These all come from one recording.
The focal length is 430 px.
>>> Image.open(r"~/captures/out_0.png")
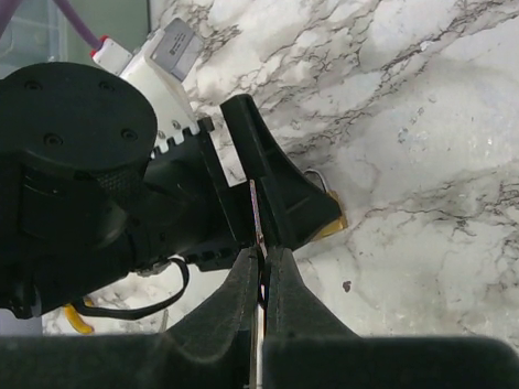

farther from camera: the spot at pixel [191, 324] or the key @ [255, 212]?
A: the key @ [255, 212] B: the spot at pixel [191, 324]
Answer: A
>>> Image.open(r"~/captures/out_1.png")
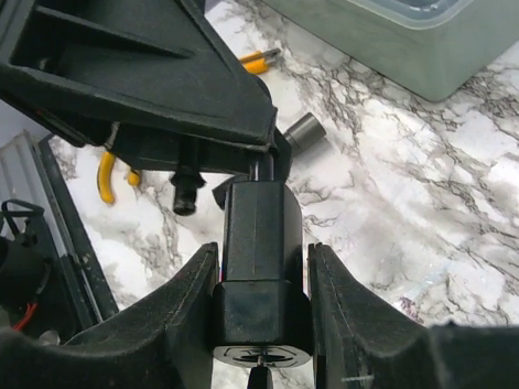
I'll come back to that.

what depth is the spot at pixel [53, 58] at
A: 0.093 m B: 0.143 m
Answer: B
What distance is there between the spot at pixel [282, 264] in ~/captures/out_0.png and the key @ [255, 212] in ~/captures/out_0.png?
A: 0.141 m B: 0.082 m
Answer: A
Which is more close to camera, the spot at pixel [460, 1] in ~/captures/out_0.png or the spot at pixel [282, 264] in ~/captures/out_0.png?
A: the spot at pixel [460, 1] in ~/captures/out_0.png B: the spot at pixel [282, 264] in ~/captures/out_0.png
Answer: B
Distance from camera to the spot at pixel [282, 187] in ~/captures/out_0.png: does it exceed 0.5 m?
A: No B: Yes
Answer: A
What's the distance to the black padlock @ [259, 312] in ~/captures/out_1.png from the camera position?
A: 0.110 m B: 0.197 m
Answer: A
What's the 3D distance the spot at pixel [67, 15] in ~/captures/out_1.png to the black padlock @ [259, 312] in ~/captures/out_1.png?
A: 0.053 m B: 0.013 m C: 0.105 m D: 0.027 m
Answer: C
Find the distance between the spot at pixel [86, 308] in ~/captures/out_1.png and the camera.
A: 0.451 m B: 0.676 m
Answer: A
